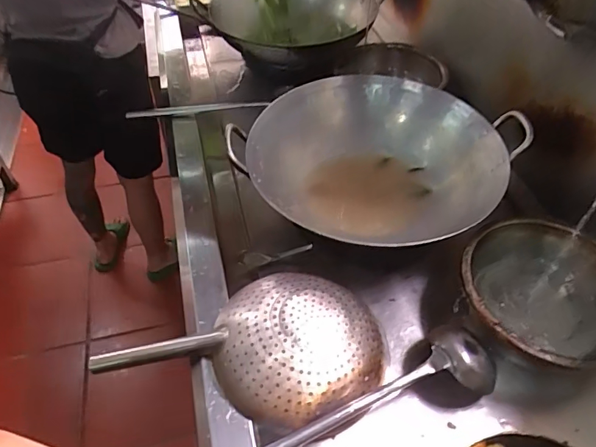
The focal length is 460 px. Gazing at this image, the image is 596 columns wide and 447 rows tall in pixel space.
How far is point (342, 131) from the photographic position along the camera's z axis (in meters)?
1.060

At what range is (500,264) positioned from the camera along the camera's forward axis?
0.832 meters

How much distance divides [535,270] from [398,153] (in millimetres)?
390

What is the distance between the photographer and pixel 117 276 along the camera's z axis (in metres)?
1.821

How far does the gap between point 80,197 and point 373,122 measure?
3.671ft

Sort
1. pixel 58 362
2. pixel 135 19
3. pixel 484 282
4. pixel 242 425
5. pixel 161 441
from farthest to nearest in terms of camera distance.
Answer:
pixel 58 362
pixel 161 441
pixel 135 19
pixel 484 282
pixel 242 425

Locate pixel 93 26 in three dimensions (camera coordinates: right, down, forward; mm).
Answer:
(-467, -450, 1052)

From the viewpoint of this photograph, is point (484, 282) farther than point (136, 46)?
No

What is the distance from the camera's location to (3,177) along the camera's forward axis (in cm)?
194.0

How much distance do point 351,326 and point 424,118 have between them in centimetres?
55.0

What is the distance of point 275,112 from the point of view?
1011 millimetres

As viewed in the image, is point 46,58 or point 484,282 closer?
point 484,282

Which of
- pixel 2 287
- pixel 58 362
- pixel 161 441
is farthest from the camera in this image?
pixel 2 287

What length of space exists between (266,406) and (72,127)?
3.091 ft

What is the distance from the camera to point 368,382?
2.347 feet

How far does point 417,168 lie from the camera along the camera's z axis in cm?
103.5

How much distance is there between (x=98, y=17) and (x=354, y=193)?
694mm

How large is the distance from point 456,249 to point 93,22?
0.938 metres

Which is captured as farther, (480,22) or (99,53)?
(480,22)

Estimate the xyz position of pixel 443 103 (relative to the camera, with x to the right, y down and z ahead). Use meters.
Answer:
(0.327, -0.271, 1.038)

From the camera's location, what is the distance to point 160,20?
1.573 m

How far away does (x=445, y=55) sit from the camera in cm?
139.5

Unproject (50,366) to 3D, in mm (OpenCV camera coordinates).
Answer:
(-857, 495, 1594)
